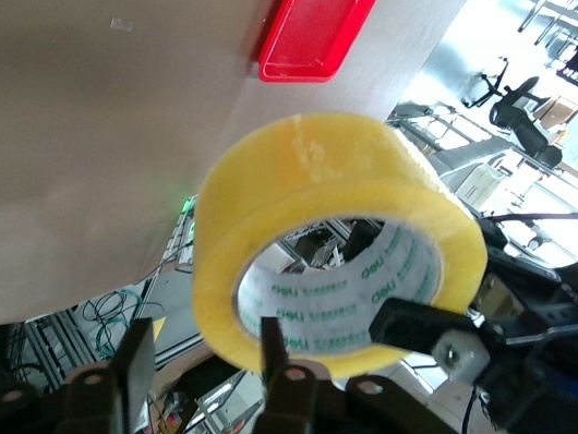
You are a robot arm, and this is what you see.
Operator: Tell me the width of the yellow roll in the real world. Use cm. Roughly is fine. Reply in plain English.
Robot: About 14 centimeters, judging by the image.
